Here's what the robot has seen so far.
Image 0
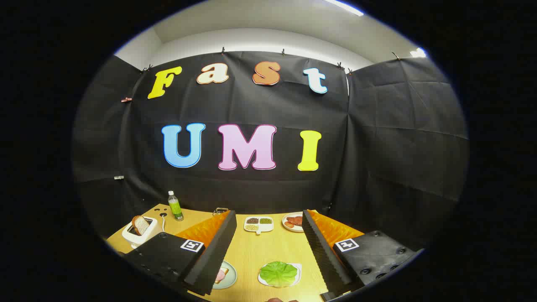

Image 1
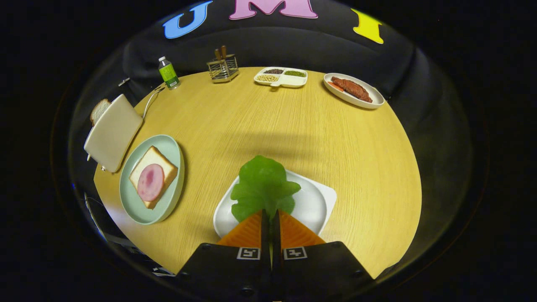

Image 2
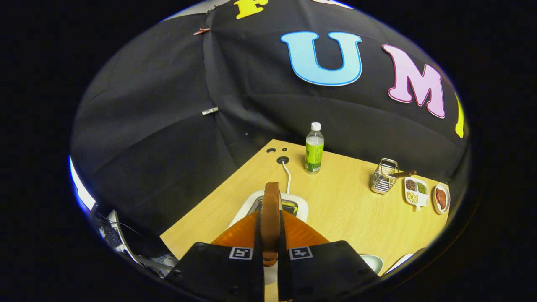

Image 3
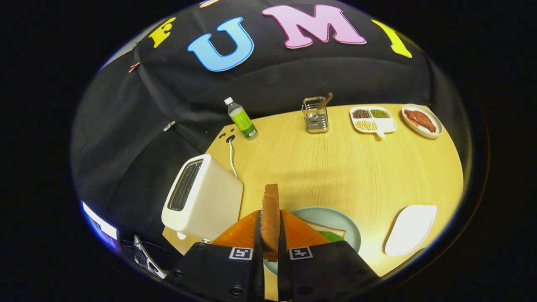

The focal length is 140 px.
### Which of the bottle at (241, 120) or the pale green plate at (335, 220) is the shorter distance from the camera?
pale green plate

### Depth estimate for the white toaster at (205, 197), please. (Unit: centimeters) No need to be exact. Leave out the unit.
24

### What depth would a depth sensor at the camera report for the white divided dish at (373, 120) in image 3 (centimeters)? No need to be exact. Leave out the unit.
36

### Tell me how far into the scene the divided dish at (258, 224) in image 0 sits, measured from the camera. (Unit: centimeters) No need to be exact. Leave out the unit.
66

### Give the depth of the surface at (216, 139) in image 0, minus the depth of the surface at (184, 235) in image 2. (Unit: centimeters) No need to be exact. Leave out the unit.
49

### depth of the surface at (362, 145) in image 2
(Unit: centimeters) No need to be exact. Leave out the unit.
53

